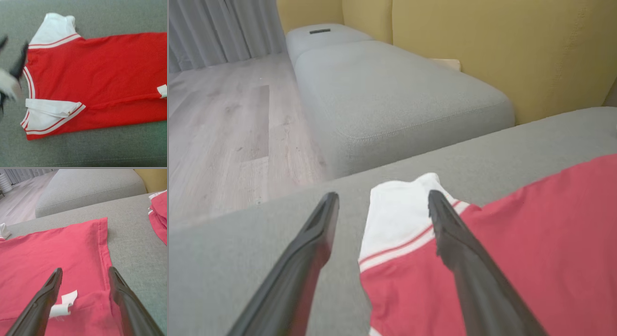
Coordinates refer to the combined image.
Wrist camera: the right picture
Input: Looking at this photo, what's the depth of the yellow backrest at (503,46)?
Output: 739 millimeters.
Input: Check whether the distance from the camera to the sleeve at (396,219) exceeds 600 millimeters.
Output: No.
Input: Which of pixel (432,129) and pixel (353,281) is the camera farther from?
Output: Pixel (432,129).
